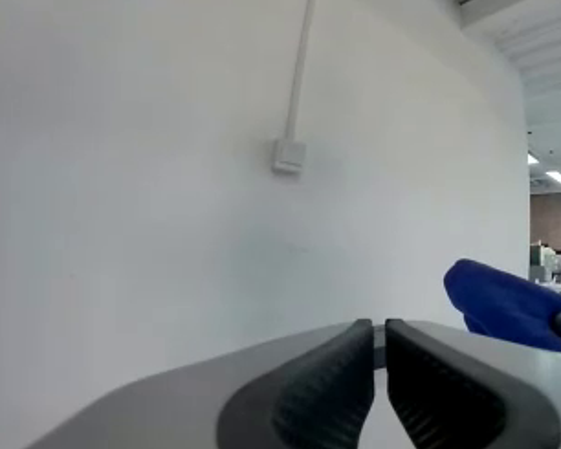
How much distance separates the camera from the cloth? Use inches. Tell me briefly.
Approximately 6.3 inches.
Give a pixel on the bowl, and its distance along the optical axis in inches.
I can't find the bowl in this picture.
